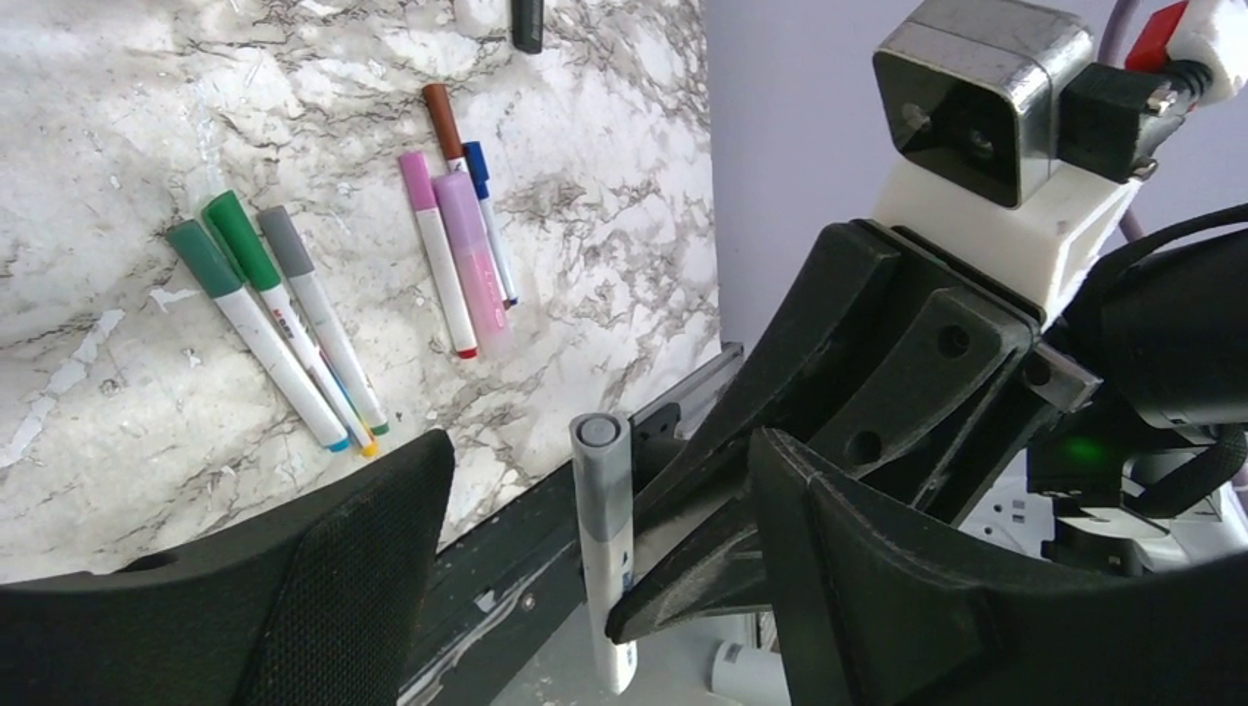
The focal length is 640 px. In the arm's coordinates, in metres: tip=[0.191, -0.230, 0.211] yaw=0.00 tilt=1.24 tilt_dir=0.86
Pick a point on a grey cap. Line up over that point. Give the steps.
Grey cap: at (274, 221)
Going straight down, the gripper lands at: (138, 392)
Error right in the image ≈ 0.051 m
Error up in the image ≈ 0.070 m
Image right, in the arm's axes = (cos(yaw), sin(yaw)) = (cos(0.00), sin(0.00)) = (1.000, 0.000)
Image up, in the arm's axes = (-sin(yaw), cos(yaw)) = (0.000, 1.000)
Move = error right · image right + error up · image up = 0.051 · (1.000, 0.000) + 0.070 · (0.000, 1.000) = (0.051, 0.070) m
Goal = tip + move = (0.191, -0.230) + (0.051, 0.070) = (0.242, -0.160) m
Distance to move = √(0.051² + 0.070²) = 0.087 m
Lined up before moving (within 0.02 m)? 0.087 ≥ 0.02, so no
